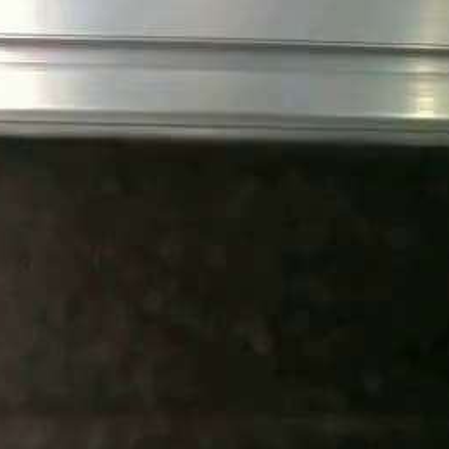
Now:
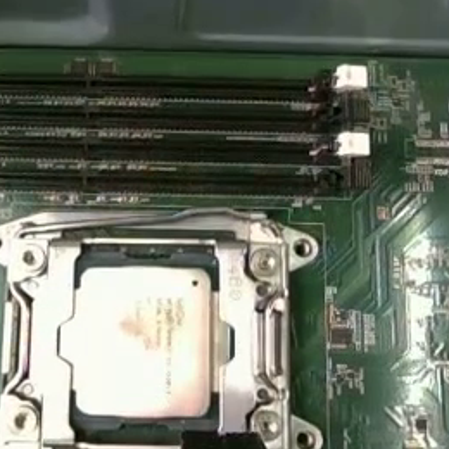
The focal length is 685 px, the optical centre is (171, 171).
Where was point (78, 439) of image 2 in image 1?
out of view
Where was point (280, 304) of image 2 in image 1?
out of view
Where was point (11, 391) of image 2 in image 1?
out of view
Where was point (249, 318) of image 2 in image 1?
out of view
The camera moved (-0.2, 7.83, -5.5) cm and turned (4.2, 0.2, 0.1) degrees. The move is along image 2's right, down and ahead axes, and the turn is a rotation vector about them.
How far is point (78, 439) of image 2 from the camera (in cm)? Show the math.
Match in image 1: out of view, so can't triangulate
Depth by eye ≈ 19.6 cm
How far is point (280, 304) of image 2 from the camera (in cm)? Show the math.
Match in image 1: out of view, so can't triangulate
Depth by eye ≈ 20.1 cm
